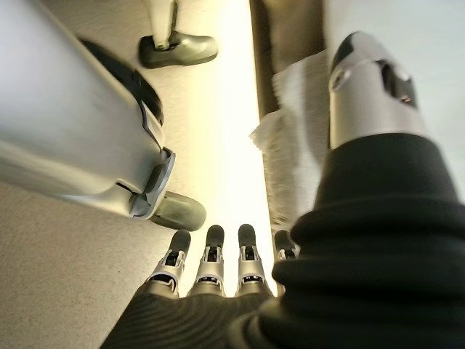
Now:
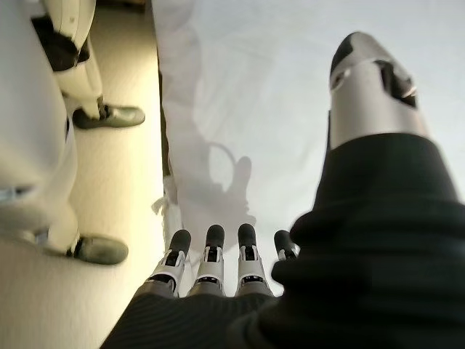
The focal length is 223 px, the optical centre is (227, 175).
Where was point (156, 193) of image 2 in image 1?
[237, 145]
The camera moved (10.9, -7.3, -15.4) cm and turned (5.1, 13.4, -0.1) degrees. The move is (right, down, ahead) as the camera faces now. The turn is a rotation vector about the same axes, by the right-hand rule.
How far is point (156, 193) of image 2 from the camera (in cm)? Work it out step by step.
Match in image 1: (237, 145)
Lens distortion: small
Without the rotation = (237, 145) rotated by (-5.1, -13.4, 0.1) degrees = (184, 165)
Disparity in x = 184 − 156 = 28 px
Pixels from centre = 184 − 227 = -43 px
Depth = (focal length × move right − pixels from centre × move ahead) / disparity = (223 × 10.9 − (-43) × (-15.4)) / 28 = (2430.7 − 662.2) / 28 = 1768.5 / 28 = 63.2 cm
